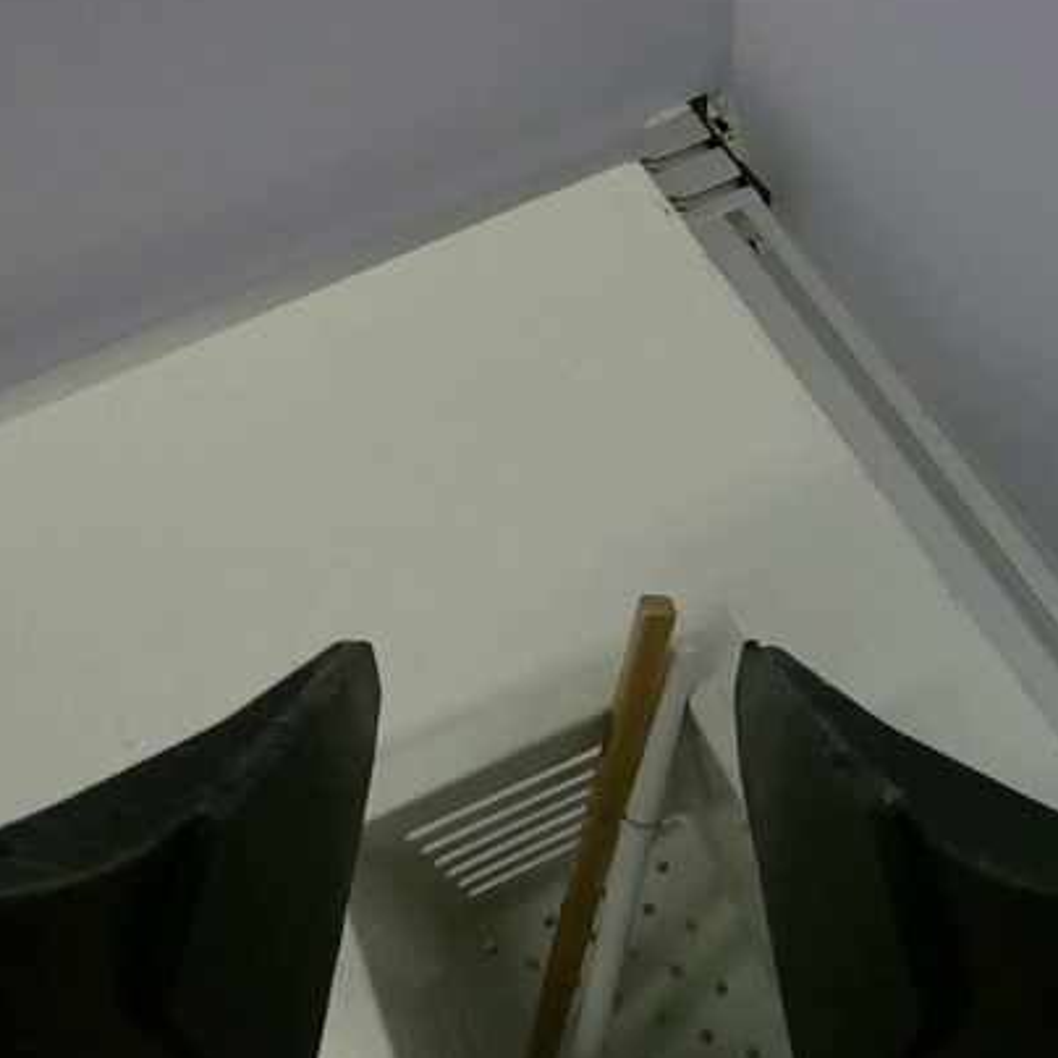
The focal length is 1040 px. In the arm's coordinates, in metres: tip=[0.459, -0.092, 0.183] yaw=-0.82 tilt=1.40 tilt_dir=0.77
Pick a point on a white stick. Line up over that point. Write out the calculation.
White stick: pixel (621, 883)
Where the gripper would land: (591, 782)
Gap right in the image ≈ 0.003 m
Gap up in the image ≈ -0.015 m
Image right, in the arm's axes = (cos(yaw), sin(yaw)) = (cos(-0.82), sin(-0.82)) = (0.682, -0.731)
Image up, in the arm's axes = (-sin(yaw), cos(yaw)) = (0.731, 0.682)
Move = gap right × image right + gap up × image up = 0.003 × (0.682, -0.731) + (-0.015) × (0.731, 0.682) = (-0.009, -0.012) m
Target = tip + move = (0.459, -0.092) + (-0.009, -0.012) = (0.450, -0.104) m
Distance to move = √((-0.009)² + (-0.012)²) = 0.015 m
Already lined up (within 0.02 m)? 0.015 < 0.02, so yes
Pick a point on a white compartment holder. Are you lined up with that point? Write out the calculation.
White compartment holder: pixel (485, 815)
Where the gripper would land: (591, 782)
Gap right in the image ≈ -0.024 m
Gap up in the image ≈ -0.001 m
Image right, in the arm's axes = (cos(yaw), sin(yaw)) = (cos(-0.82), sin(-0.82)) = (0.682, -0.731)
Image up, in the arm's axes = (-sin(yaw), cos(yaw)) = (0.731, 0.682)
Move = gap right × image right + gap up × image up = -0.024 × (0.682, -0.731) + (-0.001) × (0.731, 0.682) = (-0.017, 0.017) m
Target = tip + move = (0.459, -0.092) + (-0.017, 0.017) = (0.442, -0.075) m
Distance to move = √((-0.017)² + 0.017²) = 0.024 m
Lined up (within 0.02 m)? 0.024 ≥ 0.02, so no
